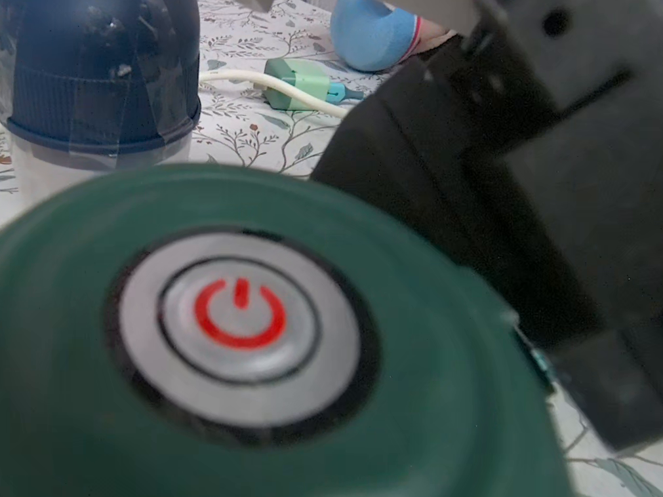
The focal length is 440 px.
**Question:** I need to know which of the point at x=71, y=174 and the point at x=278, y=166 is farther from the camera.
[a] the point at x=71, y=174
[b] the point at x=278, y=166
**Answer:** b

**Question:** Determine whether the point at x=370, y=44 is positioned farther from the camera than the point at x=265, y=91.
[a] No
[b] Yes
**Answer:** b

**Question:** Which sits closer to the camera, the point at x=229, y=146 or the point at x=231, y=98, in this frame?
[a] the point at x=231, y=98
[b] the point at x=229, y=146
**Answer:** b

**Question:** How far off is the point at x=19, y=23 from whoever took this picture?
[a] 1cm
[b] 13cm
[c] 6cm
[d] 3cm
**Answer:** b

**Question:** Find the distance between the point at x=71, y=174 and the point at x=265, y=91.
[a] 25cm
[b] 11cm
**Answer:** a

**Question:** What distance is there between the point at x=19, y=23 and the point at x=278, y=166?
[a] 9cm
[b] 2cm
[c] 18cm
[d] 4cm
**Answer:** c

